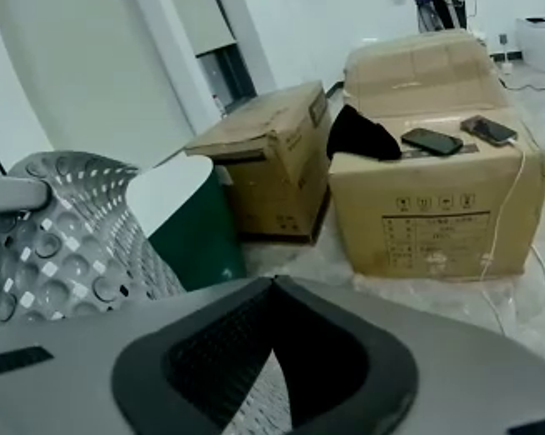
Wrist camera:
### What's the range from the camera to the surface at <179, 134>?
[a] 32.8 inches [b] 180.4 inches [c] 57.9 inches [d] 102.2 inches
c

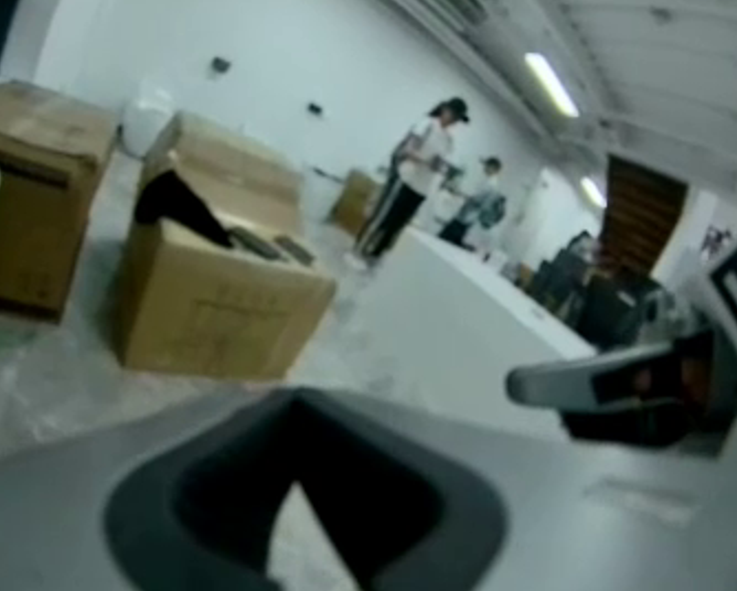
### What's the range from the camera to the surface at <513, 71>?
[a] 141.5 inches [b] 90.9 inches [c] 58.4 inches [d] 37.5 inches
a

